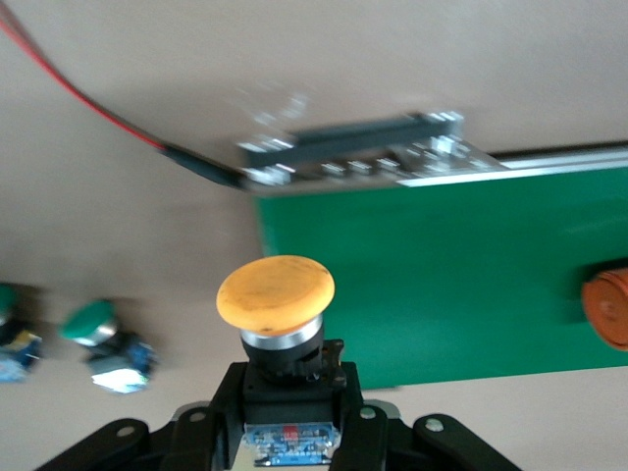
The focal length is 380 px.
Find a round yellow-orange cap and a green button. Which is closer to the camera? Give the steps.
Round yellow-orange cap: at (273, 294), depth ≈ 11.9 cm
Green button: at (81, 324), depth ≈ 28.8 cm
Depths: 11.9 < 28.8
Closer: round yellow-orange cap
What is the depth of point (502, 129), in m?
0.254
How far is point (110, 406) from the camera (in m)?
0.370
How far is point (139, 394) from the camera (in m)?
0.364
